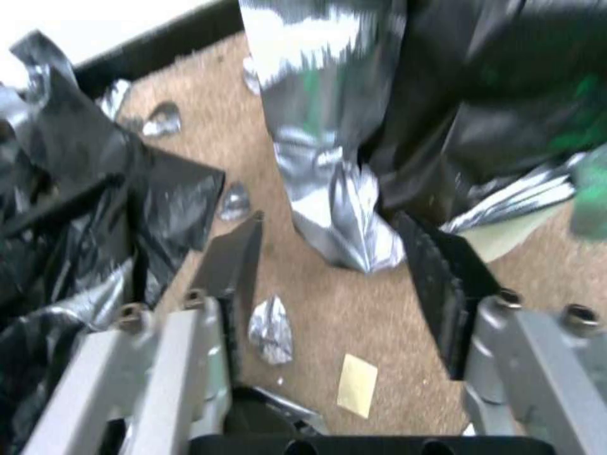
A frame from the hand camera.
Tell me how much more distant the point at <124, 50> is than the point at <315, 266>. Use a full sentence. Depth-wise, the point at <124, 50> exceeds the point at <315, 266> by 0.124 metres.
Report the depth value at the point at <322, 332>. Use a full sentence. From the lens, the point at <322, 332> is about 0.350 metres away.
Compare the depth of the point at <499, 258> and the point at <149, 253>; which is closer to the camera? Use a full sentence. Of the point at <499, 258> and the point at <149, 253>, nearest the camera position is the point at <499, 258>.
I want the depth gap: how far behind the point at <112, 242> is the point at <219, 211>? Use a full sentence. In this image, the point at <219, 211> is behind the point at <112, 242> by roughly 0.068 metres.
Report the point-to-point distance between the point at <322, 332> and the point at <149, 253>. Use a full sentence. The point at <149, 253> lies at a distance from the point at <322, 332> of about 0.231 metres.
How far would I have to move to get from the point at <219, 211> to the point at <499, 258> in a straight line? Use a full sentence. In the real scene, the point at <219, 211> and the point at <499, 258> are separated by 0.340 metres, point to point.
